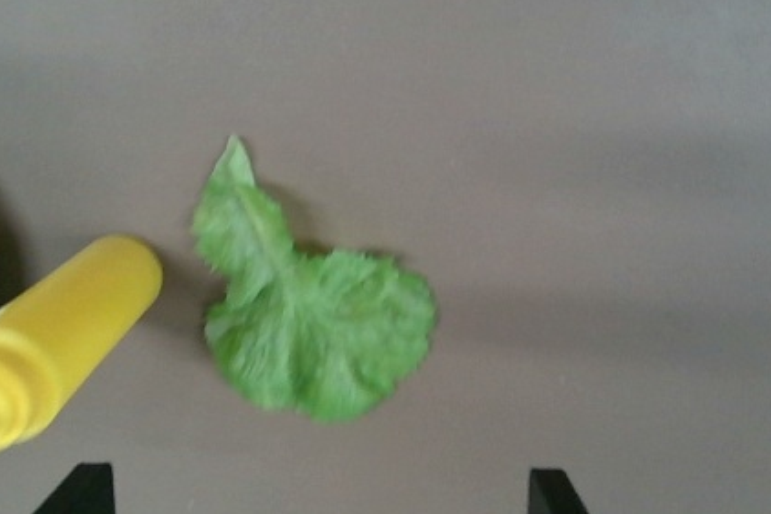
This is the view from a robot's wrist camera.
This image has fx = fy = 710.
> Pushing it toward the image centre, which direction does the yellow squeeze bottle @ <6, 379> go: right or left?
right
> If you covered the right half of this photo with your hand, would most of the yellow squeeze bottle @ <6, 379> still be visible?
yes
